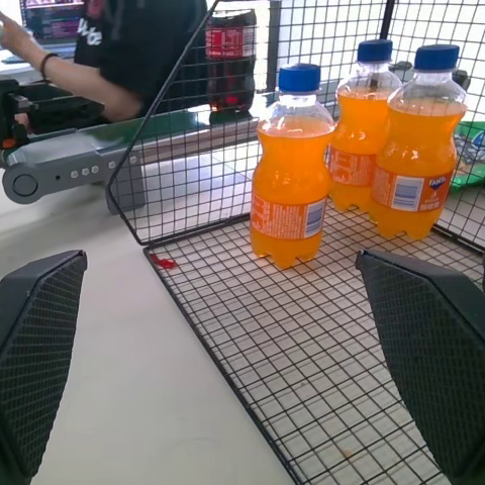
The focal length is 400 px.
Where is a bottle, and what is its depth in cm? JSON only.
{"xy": [291, 182], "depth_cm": 30.4}
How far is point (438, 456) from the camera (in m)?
0.070
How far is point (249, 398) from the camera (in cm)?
24.5
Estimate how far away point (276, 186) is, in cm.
30.9
